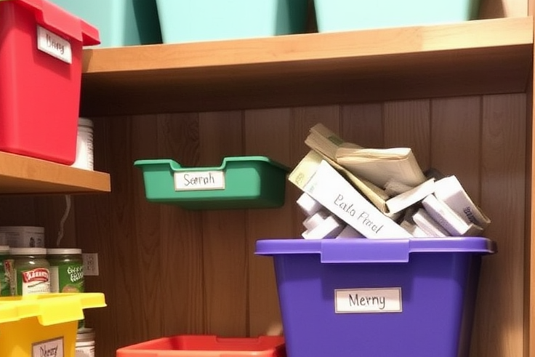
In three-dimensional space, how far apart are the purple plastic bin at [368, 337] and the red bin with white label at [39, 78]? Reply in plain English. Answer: The real-world distance between the purple plastic bin at [368, 337] and the red bin with white label at [39, 78] is approximately 0.6 metres.
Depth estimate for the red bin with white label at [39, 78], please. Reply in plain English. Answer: Measured from the camera, the red bin with white label at [39, 78] is 1.7 metres away.
